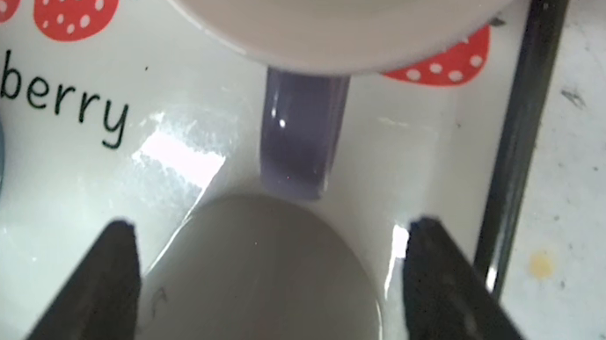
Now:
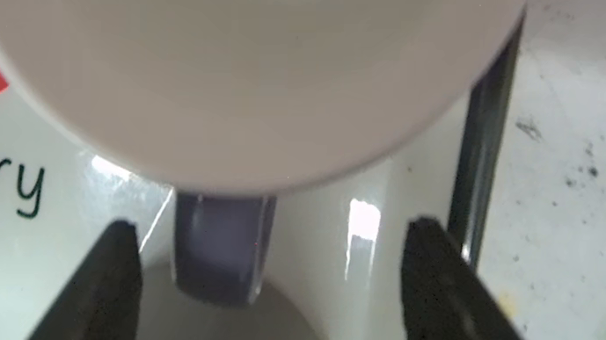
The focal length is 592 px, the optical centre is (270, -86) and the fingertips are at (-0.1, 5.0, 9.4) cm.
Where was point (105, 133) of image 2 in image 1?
[222, 19]
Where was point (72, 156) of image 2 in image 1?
[154, 97]
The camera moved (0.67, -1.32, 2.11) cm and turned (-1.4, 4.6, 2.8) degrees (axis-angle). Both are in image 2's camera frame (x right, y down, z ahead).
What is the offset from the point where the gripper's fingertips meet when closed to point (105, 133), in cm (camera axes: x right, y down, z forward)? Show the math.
Same point in image 1: (222, 19)
Lens distortion: small
With the camera's turn undone = (222, 19) rotated by (1.4, -4.6, -2.8) degrees = (179, 8)
Shift in y = 8 − 133 = -125 px
Pixels from centre = 8 − (-86) = 94 px
Depth = (focal length × move down − pixels from centre × move ahead) ÷ shift = (592 × (-1.32) − 94 × 2.11) ÷ (-125) = (-781.44 − 198.34) ÷ (-125) = -979.78 ÷ (-125) = 7.8 cm
Right of the camera ≈ -2.2 cm
Down from the camera ≈ 2.7 cm
Offset = (right, down, depth) − fingertips = (-2.2, 2.7, 7.8) − (-0.1, 5.0, 9.4) = (-2.1, -2.3, -1.6) cm
If I closed now, would that point be between the fingertips? no
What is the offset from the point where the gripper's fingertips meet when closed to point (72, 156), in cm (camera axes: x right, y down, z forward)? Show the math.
Same point in image 1: (154, 97)
Lens distortion: small
With the camera's turn undone = (154, 97) rotated by (1.4, -4.6, -2.8) degrees = (114, 91)
Shift in y = 91 − 156 = -65 px
Pixels from centre = 91 − (-86) = 177 px
Depth = (focal length × move down − pixels from centre × move ahead) ÷ shift = (592 × (-1.32) − 177 × 2.11) ÷ (-65) = (-781.44 − 373.47) ÷ (-65) = -1154.91 ÷ (-65) = 17.8 cm
Right of the camera ≈ -5.9 cm
Down from the camera ≈ 6.7 cm
Offset = (right, down, depth) − fingertips = (-5.9, 6.7, 17.8) − (-0.1, 5.0, 9.4) = (-5.8, 1.7, 8.4) cm
If I closed now, would that point be between the fingertips? no
